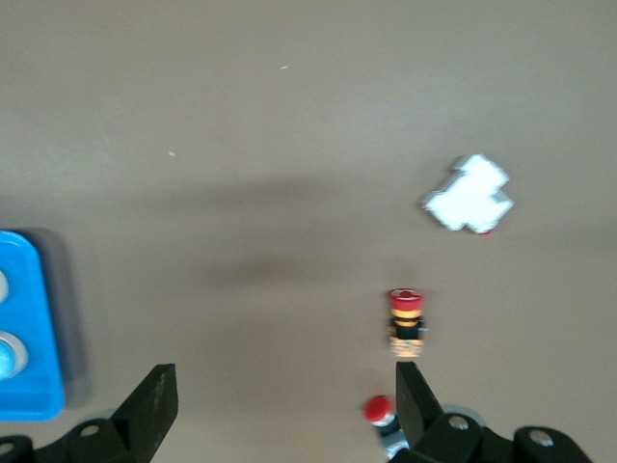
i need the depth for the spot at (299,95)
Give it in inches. 16.6
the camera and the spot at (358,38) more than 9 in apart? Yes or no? Yes.
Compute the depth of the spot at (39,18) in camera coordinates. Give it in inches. 16.8
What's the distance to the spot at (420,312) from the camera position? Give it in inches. 18.2
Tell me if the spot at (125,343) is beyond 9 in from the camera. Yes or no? Yes.
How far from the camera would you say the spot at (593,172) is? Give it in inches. 16.2
